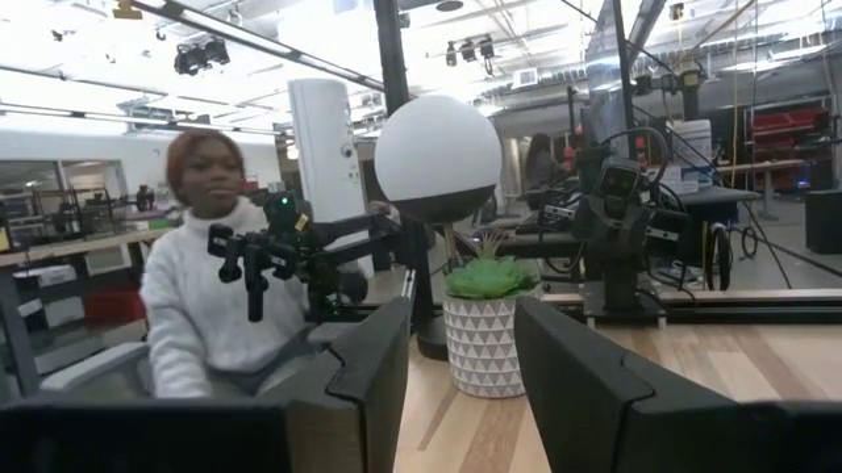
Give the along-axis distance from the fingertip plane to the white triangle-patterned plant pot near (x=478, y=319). 35.3 centimeters
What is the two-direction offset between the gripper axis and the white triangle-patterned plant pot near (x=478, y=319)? right 5.5 centimeters / down 21.8 centimeters
